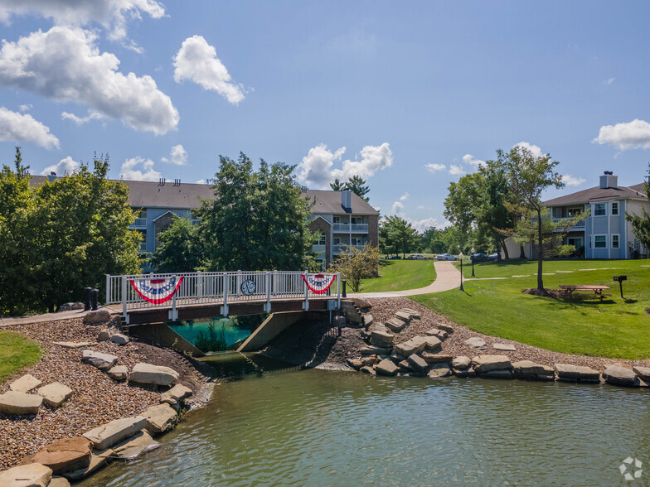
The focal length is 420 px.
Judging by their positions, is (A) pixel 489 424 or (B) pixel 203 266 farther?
(B) pixel 203 266

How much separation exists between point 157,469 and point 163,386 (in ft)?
13.2

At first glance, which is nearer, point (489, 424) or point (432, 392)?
point (489, 424)

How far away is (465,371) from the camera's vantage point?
1598 cm

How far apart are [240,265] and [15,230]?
37.0ft

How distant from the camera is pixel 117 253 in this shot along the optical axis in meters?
20.6

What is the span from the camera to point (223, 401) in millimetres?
13430

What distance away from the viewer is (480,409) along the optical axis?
40.2 feet

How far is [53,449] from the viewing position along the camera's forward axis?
27.7 feet

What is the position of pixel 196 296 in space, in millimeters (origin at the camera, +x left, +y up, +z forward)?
(5125, -2093, 16828)

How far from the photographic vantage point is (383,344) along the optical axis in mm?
17781

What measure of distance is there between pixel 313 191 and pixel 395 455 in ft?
153

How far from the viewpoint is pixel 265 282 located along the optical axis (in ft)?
58.8

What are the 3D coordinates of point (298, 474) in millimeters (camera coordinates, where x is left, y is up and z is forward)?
(556, -4764, 8734)

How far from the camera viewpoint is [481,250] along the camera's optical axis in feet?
245

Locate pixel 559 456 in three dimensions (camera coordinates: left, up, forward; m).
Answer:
(-5.15, -4.70, 9.31)

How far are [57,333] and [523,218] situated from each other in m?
26.0

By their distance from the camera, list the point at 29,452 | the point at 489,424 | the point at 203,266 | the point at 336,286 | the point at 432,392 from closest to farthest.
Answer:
the point at 29,452 < the point at 489,424 < the point at 432,392 < the point at 336,286 < the point at 203,266

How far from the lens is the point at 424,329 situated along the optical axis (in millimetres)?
18938

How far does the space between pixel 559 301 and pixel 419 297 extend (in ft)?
28.5

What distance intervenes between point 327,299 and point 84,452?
12.3m

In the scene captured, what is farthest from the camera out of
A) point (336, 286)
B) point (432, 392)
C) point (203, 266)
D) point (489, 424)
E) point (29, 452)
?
point (203, 266)

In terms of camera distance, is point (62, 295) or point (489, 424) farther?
point (62, 295)
